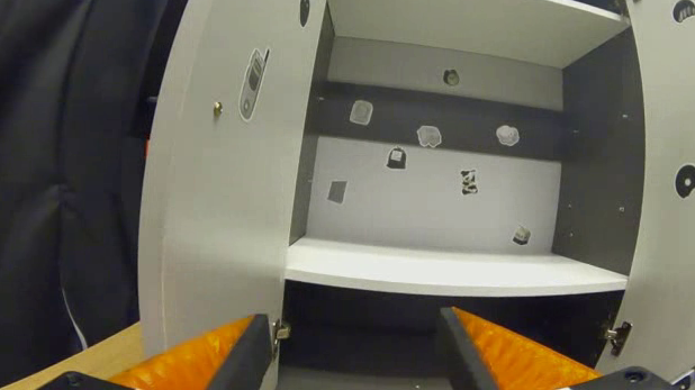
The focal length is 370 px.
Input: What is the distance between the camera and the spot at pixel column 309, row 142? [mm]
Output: 583mm
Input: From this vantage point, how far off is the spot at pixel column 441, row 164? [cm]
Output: 66.8cm
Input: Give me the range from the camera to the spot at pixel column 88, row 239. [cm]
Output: 79.8cm
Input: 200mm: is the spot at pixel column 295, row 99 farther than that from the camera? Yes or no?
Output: yes
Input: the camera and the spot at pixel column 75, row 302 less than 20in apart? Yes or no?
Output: no
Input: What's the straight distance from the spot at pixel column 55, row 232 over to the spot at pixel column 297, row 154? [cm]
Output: 79.2cm
